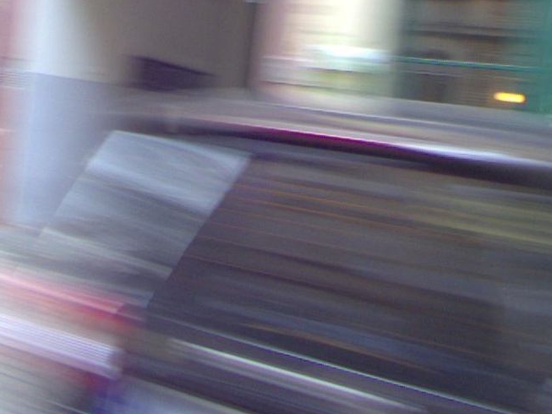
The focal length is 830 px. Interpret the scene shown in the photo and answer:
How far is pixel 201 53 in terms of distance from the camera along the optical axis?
1168 centimetres

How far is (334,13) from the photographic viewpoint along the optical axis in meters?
6.24

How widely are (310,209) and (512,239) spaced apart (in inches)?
14.9

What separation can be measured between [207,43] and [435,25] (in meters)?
4.09

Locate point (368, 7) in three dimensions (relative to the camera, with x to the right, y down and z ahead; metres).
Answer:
(0.64, -1.38, 6.17)

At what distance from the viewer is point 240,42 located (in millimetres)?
12558

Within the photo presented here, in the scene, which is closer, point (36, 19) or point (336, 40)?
point (336, 40)

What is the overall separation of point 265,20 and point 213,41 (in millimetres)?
2750

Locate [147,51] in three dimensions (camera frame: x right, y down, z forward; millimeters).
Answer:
(-1563, -1837, 10196)

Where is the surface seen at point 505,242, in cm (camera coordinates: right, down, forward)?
(40, 5, 165)

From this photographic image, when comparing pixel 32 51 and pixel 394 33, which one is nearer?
pixel 394 33

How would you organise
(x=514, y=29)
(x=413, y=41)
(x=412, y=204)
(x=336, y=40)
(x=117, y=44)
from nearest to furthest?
(x=412, y=204), (x=336, y=40), (x=413, y=41), (x=117, y=44), (x=514, y=29)

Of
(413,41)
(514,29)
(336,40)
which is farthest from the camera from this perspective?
(514,29)

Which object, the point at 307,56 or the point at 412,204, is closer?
the point at 412,204

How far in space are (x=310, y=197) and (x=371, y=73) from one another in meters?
4.57

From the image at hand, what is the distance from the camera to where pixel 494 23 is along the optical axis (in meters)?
11.9

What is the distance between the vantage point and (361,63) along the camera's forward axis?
20.4 feet

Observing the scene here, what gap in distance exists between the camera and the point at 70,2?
839 cm

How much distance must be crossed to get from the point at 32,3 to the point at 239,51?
5250mm

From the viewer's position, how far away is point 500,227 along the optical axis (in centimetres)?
164

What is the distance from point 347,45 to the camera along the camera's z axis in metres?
6.23

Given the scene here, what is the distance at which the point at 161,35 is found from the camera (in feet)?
34.3

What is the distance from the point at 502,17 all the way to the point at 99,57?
5.38 m
